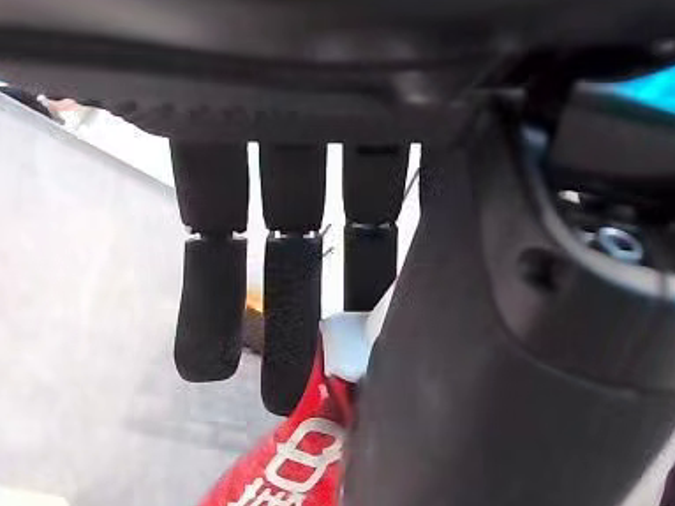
[request] From this vantage point, how far off is the point at 99,480?
[reply] 515 mm
[request] i need the depth for the point at 196,404
[reply] 555 mm
[request] Find the distance between the point at 231,471 and the camera.
[reply] 136 mm
[request] The point at 7,221 and the point at 140,282: which is further from the camera?
[reply] the point at 140,282
